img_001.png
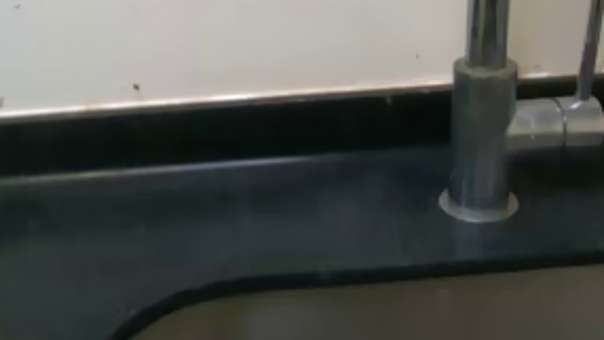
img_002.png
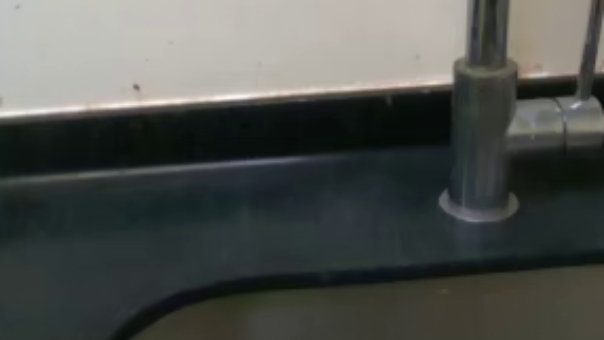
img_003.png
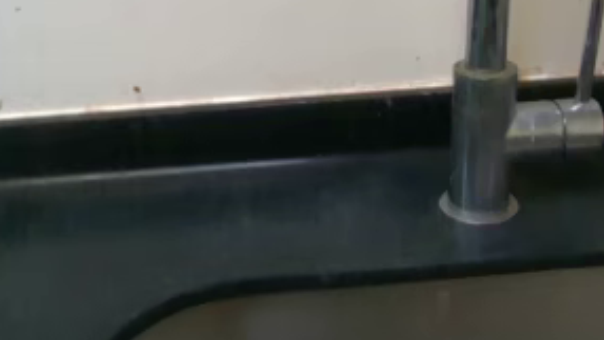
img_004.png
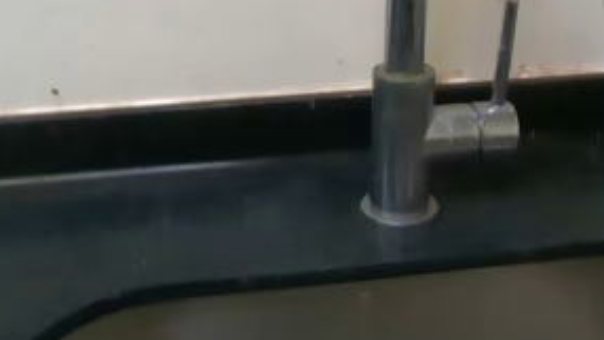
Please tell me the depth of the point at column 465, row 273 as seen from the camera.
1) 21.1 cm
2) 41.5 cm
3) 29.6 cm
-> 2
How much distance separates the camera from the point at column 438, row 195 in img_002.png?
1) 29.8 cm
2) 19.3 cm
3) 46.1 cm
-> 3
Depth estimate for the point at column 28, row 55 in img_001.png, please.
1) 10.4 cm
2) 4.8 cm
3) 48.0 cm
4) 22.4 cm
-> 3
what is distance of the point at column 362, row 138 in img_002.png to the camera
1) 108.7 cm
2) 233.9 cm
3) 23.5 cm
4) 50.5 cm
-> 4
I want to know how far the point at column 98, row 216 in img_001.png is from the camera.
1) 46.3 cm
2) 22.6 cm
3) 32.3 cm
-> 1
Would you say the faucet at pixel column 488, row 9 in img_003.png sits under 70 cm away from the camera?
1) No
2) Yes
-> 2
